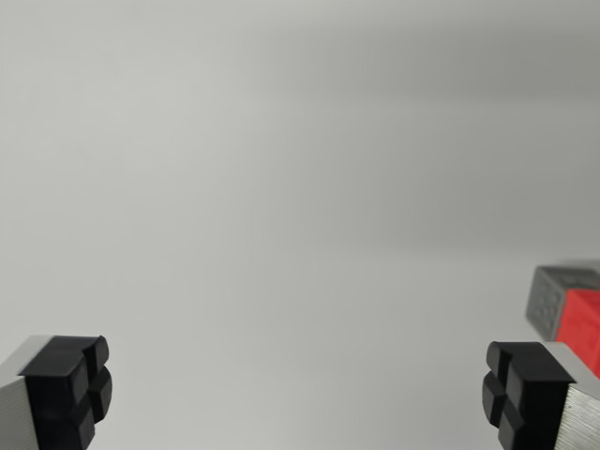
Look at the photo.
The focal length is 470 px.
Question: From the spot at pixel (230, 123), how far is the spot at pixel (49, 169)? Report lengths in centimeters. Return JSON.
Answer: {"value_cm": 16.6}

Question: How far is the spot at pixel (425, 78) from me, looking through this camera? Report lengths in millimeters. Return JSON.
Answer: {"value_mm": 393}

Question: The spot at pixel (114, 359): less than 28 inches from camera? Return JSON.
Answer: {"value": true}

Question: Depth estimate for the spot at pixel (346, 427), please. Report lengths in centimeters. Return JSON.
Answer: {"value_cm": 50.4}

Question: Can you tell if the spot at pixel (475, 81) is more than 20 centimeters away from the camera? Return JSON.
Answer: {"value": true}

